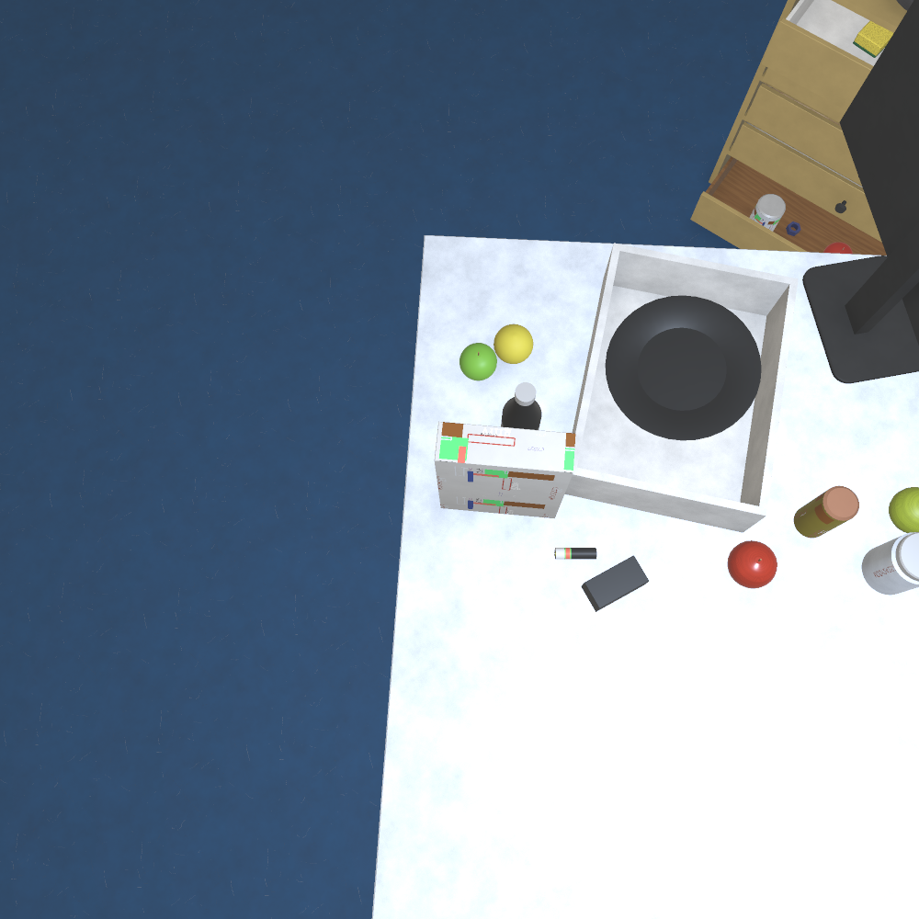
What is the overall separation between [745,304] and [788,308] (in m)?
0.112

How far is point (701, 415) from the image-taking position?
4.604ft

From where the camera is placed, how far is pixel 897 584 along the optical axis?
1.338 metres

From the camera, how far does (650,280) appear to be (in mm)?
1525

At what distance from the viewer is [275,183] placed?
255.2 centimetres

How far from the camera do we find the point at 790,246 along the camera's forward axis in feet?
7.608

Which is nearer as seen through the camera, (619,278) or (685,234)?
(619,278)

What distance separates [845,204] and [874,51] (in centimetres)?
40.8

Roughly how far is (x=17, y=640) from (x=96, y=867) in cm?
57.0

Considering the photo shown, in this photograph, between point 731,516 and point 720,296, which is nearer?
point 731,516

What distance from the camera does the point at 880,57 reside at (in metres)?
1.357

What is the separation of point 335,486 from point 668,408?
43.34 inches

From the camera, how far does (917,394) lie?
1507mm

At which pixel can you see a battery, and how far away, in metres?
(575, 553), 1.419 metres

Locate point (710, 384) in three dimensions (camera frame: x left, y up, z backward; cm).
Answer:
(-39.8, 11.9, -141.8)

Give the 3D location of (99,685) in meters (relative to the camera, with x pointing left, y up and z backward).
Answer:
(0.867, -0.544, -2.160)

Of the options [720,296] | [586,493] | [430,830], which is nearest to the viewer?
[430,830]

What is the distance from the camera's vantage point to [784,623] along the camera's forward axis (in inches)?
55.18
